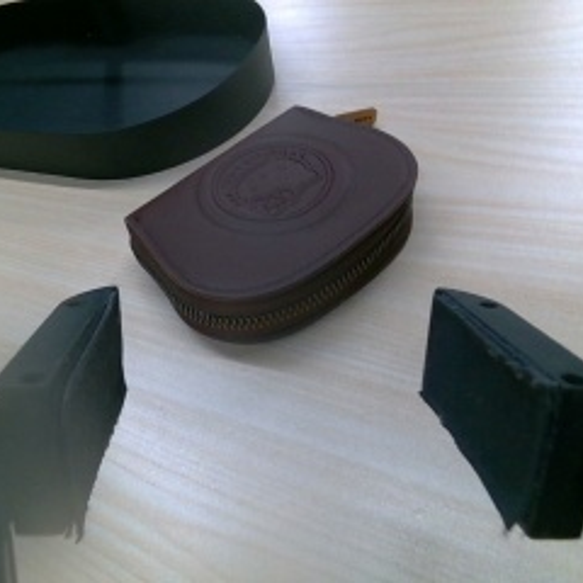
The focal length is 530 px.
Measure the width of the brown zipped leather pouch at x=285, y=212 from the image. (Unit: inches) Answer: That'd be about 4.2 in.
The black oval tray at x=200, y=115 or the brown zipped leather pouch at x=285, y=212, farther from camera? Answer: the black oval tray
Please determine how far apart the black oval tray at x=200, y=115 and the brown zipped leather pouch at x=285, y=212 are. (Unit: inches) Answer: About 3.7 in.
